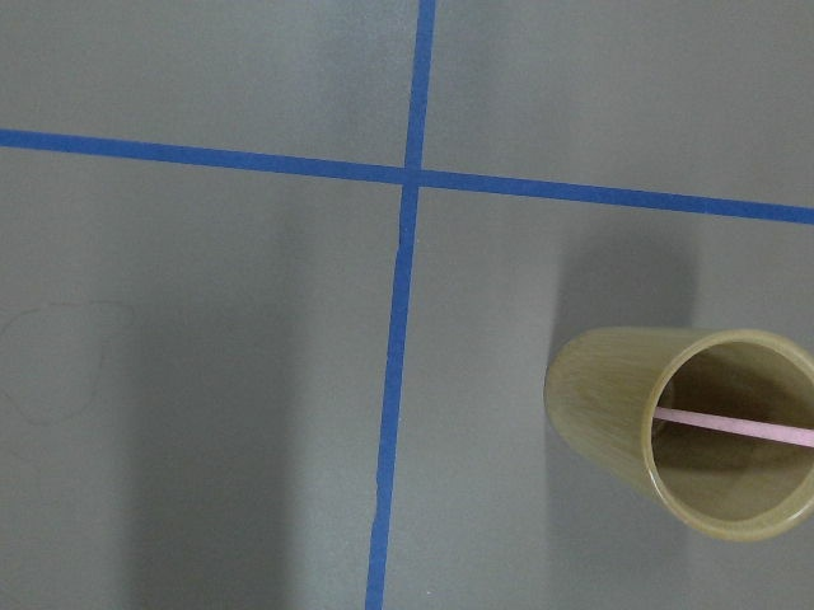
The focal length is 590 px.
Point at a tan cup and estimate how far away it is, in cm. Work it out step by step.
Position in the image: (739, 488)
Opposite edges: (679, 329), (679, 517)
Size in pixels = 517 - 329 = 188 px
Real size ≈ 7.6 cm
Depth = focal length * real size / size in pixels = 590 * 7.6 / 188 = 23.9 cm
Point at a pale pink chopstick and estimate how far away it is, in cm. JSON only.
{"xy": [779, 432], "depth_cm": 23.6}
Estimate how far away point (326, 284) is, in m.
0.347
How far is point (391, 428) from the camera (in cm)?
34.8
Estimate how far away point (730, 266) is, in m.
0.361
